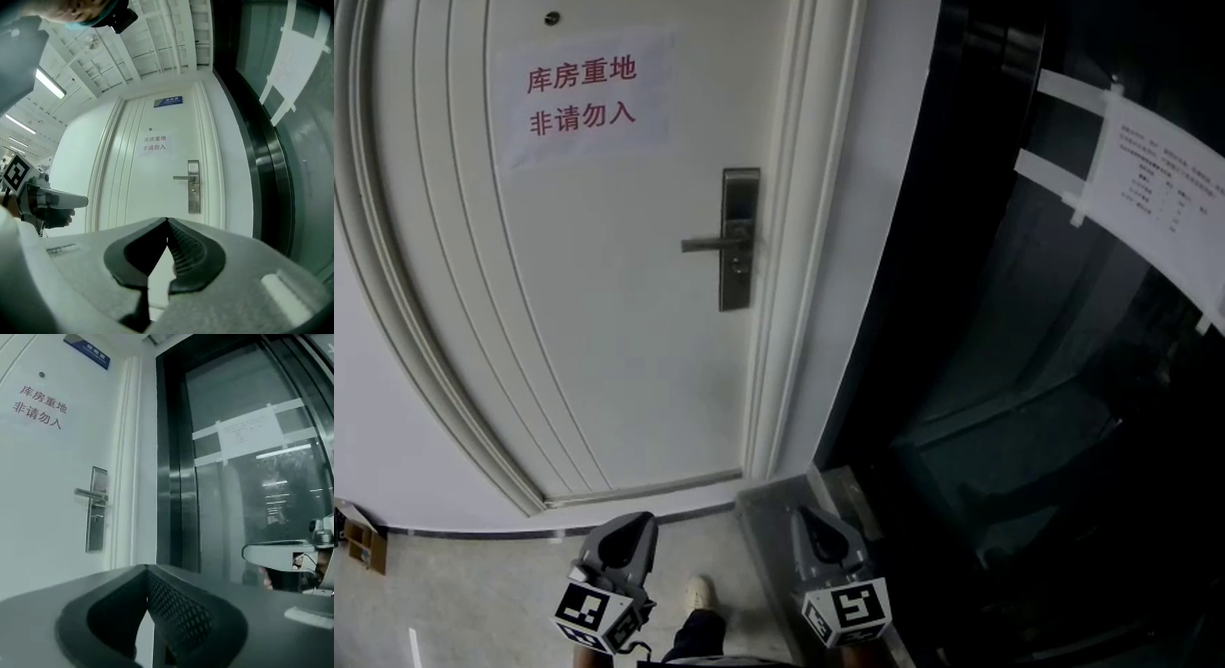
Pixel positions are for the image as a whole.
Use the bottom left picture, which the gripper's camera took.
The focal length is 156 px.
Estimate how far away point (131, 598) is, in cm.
8.5
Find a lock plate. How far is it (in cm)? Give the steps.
Location: (96, 510)
Endpoints: (88, 552), (93, 467)
Size in pixels = sqrt((93 - 88)^2 + (552 - 467)^2) = 85 px
Actual size ≈ 33.0 cm
Distance from the camera = focal length * actual size / size in pixels = 156 * 33.0 / 85 = 60.6 cm
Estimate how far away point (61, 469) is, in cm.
51.6
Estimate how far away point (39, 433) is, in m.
0.461
